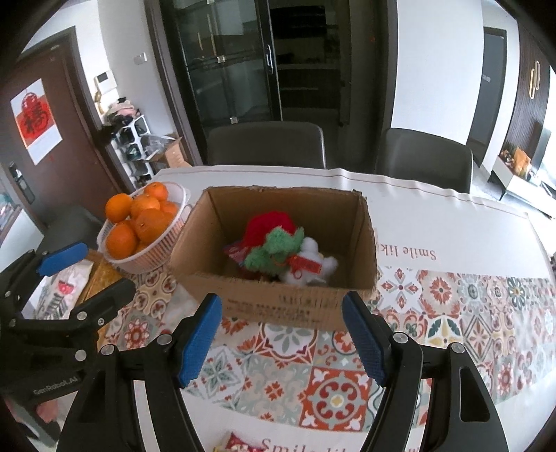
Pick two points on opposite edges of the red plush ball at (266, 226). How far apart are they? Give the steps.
Actual size ≈ 6.7 cm
Opposite edges: (243, 235), (290, 219)
Size in pixels = √((290 - 243)² + (235 - 219)²) = 50 px
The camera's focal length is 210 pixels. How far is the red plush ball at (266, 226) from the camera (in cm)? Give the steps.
Depth = focal length × actual size / size in pixels = 210 × 6.7 / 50 = 28.1 cm
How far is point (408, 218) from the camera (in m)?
0.431
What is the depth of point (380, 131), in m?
1.164
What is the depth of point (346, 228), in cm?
32.3
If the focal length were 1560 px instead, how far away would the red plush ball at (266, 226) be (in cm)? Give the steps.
Depth = focal length × actual size / size in pixels = 1560 × 6.7 / 50 = 209.0 cm
